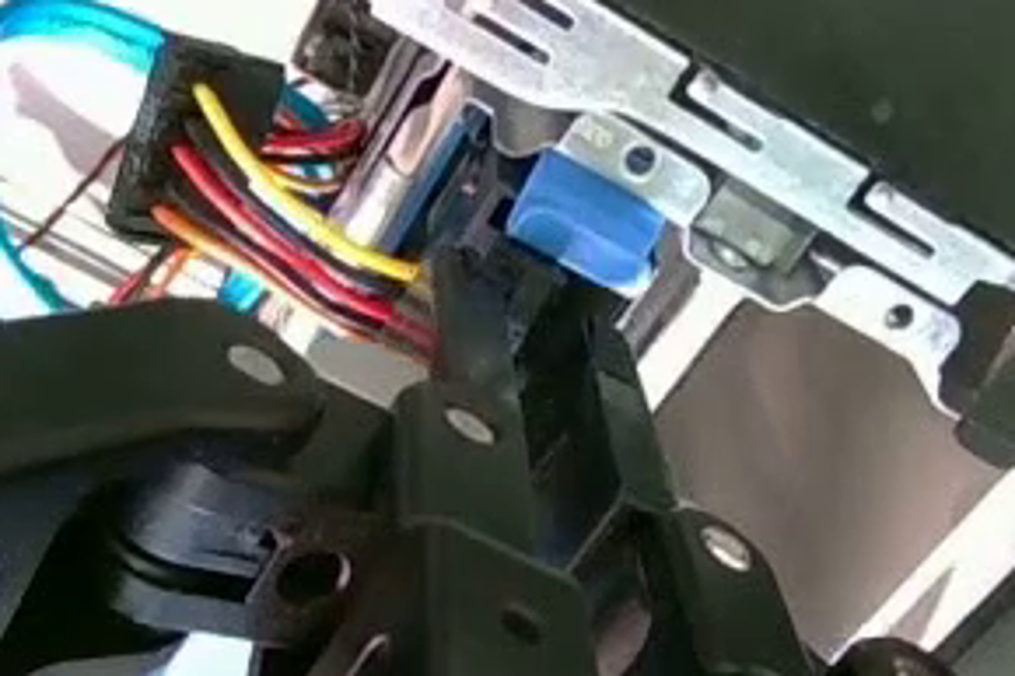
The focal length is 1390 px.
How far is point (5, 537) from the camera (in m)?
0.09
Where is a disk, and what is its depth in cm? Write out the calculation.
Pixel: (582, 218)
Opposite edges: (521, 189), (655, 257)
Apparent size = sqrt((655 - 521)**2 + (257 - 189)**2) = 150 px
True size ~ 1.7 cm
Depth = focal length * true size / apparent size = 1390 * 1.7 / 150 = 15.8 cm
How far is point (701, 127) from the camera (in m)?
0.14
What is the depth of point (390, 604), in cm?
9.7
